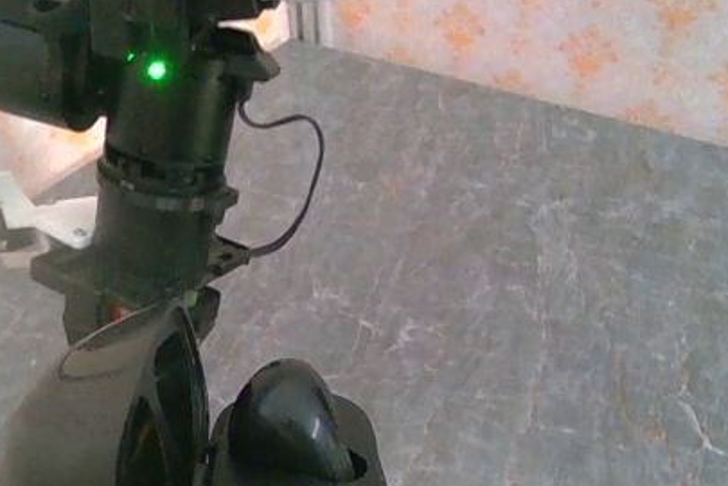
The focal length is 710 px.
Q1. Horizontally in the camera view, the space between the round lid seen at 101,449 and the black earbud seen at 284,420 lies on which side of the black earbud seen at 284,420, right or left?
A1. Left.

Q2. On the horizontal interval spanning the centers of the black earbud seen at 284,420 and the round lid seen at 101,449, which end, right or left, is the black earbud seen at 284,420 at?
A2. Right.

